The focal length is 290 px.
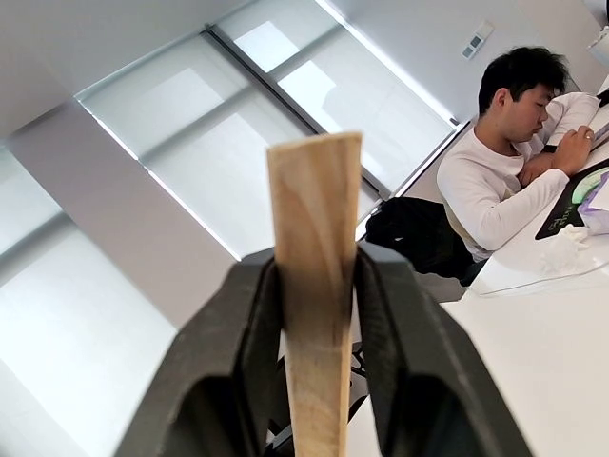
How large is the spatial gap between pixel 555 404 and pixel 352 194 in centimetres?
47.0

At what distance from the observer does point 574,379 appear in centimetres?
37.0

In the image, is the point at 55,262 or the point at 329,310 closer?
the point at 329,310

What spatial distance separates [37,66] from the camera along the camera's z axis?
58.33 inches

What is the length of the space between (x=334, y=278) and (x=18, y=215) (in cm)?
234.0

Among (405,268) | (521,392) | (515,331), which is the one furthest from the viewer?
(515,331)

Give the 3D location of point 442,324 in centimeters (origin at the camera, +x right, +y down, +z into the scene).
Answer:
(2.9, 1.8, 6.3)

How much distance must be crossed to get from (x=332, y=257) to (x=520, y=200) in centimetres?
92.3

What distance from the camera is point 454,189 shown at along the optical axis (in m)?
0.927

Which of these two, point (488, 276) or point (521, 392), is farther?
point (488, 276)

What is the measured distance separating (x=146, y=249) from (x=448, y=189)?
160.8 centimetres

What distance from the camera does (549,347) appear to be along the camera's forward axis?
438mm

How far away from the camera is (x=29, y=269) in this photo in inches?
64.05

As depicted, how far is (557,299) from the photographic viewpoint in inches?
19.74

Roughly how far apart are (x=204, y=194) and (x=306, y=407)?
6.544ft

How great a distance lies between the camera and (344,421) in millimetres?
106

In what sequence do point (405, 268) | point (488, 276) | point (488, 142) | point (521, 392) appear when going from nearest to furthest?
point (405, 268)
point (521, 392)
point (488, 276)
point (488, 142)

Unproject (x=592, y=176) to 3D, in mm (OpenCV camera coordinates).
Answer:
(626, -145, 633)

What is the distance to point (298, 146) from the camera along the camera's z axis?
7.5 centimetres

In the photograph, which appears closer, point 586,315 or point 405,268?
point 405,268

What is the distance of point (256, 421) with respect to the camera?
66 millimetres

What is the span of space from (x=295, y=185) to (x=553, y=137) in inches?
50.80

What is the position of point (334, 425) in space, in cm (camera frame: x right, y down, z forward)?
(0.9, 6.5, 10.3)
